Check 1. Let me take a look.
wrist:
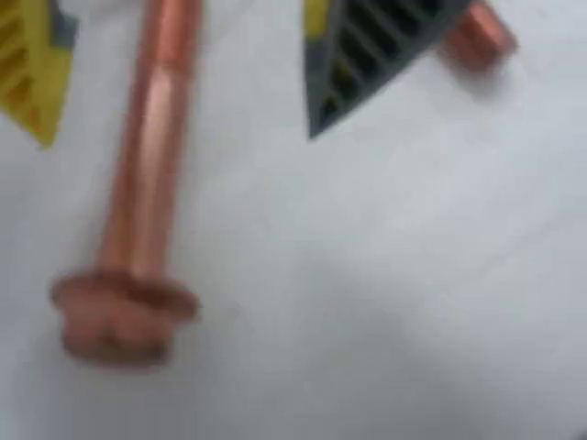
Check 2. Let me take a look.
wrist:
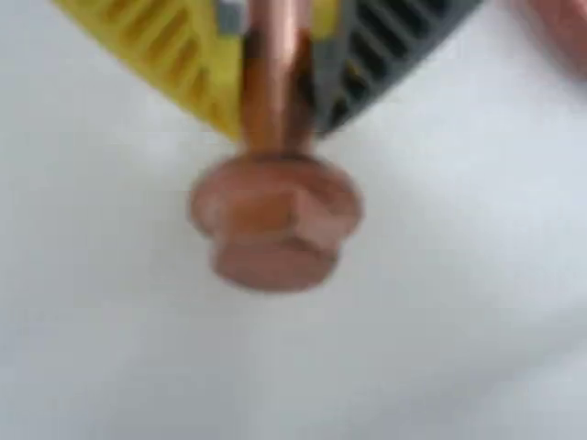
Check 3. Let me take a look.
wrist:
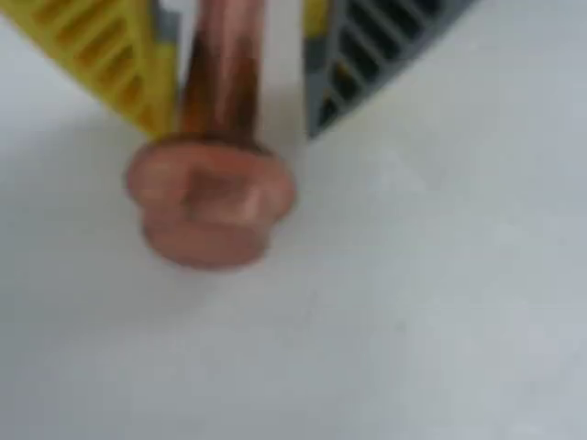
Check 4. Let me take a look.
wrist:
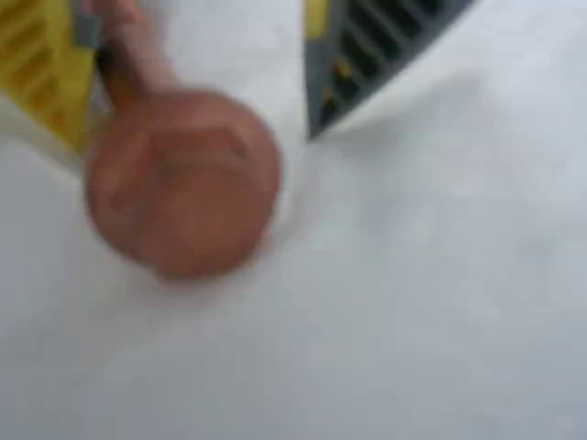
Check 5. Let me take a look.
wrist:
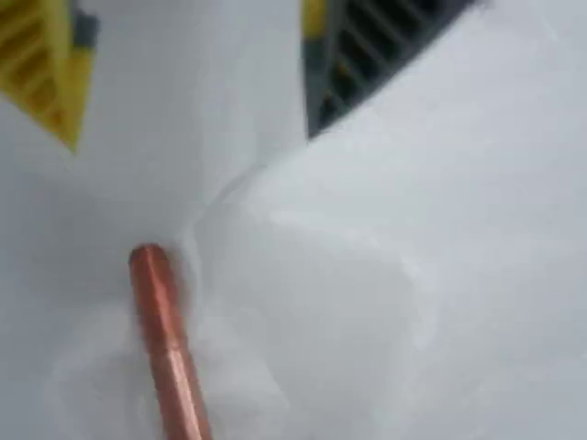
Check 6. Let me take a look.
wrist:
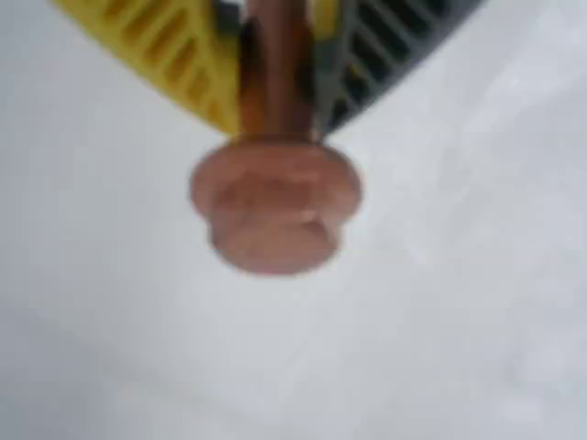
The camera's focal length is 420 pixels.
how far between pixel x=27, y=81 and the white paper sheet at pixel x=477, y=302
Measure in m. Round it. 0.26 m.
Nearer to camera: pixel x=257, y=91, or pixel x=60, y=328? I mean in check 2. Pixel x=257, y=91.
